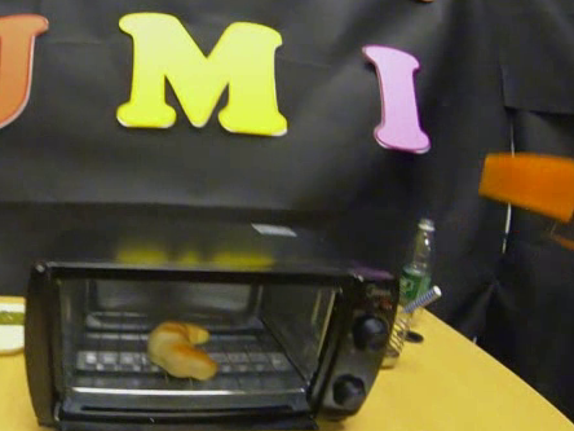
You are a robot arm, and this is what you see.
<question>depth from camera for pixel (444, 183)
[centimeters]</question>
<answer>Maybe 96.3 centimetres.</answer>
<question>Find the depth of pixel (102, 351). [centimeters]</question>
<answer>It's about 36.1 centimetres away.</answer>
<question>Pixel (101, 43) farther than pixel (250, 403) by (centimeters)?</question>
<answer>Pixel (101, 43) is farther by 30.0 centimetres.</answer>
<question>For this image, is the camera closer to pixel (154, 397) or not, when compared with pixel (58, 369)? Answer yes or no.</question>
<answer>No</answer>
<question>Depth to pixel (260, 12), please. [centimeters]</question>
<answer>Approximately 76.6 centimetres.</answer>
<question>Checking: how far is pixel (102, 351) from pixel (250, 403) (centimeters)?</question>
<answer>approx 16.1 centimetres</answer>
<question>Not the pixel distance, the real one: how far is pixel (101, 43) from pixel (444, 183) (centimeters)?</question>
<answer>My estimate is 80.2 centimetres.</answer>
